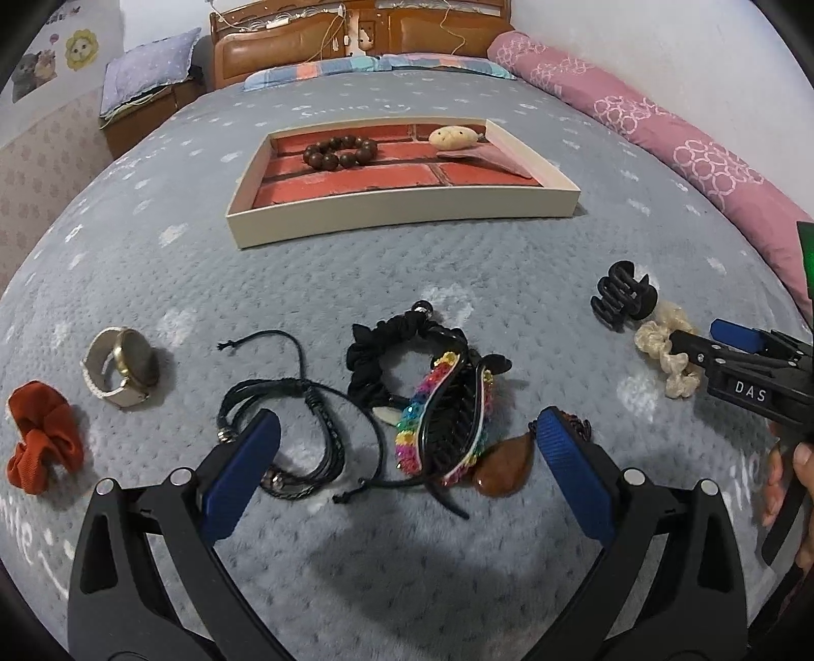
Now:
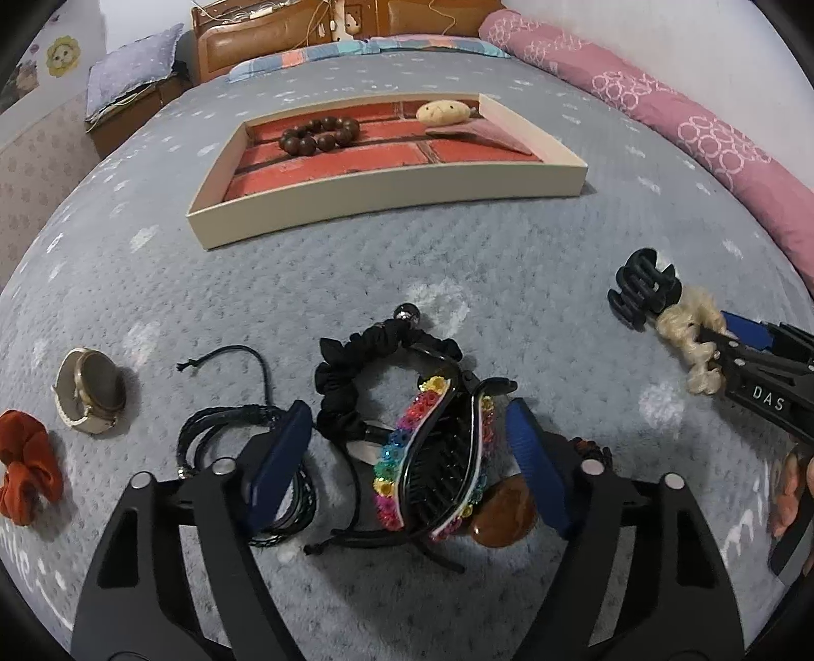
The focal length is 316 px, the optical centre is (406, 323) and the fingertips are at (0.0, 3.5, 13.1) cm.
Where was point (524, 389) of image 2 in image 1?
[518, 373]
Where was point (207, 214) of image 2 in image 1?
[243, 217]
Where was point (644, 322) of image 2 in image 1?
[623, 324]
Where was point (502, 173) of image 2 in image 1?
[504, 195]
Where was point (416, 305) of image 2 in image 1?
[430, 303]
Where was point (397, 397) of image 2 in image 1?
[413, 375]
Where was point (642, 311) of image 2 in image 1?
[621, 315]
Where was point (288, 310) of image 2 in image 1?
[319, 303]
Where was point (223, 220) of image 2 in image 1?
[257, 223]
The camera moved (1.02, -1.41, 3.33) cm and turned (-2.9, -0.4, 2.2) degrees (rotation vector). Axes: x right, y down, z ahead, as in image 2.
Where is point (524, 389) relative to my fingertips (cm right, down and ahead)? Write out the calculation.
Match in image 1: (518, 373)
Lens distortion: small
Corrected for the turn = (518, 373) rotated by (2.9, 0.4, -2.2) degrees = (521, 352)
Disparity in y = 352 - 389 = -37 px
Pixels from centre = 352 - 323 = 29 px
Depth = (focal length * move down - pixels from centre * move ahead) / disparity = (316 * (-1.41) - 29 * 3.33) / (-37) = (-445.56 - 96.57) / (-37) = -542.13 / (-37) = 14.7 cm
Right of the camera ~ 5.9 cm
Down from the camera ~ 3.3 cm
From the fingertips = (right, down, depth) - fingertips = (5.9, 3.3, 14.7) - (0.0, 3.5, 13.1) = (5.9, -0.2, 1.6) cm
Between the fingers? no
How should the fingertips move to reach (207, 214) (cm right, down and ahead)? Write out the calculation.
Match in image 1: (243, 217)
Lens distortion: too large to triangulate
Depth by eye ~ 17.8 cm
Right of the camera ~ -13.9 cm
Down from the camera ~ -7.6 cm
From the fingertips = (right, down, depth) - fingertips = (-13.9, -7.6, 17.8) - (0.0, 3.5, 13.1) = (-13.9, -11.1, 4.7) cm
Between the fingers? no
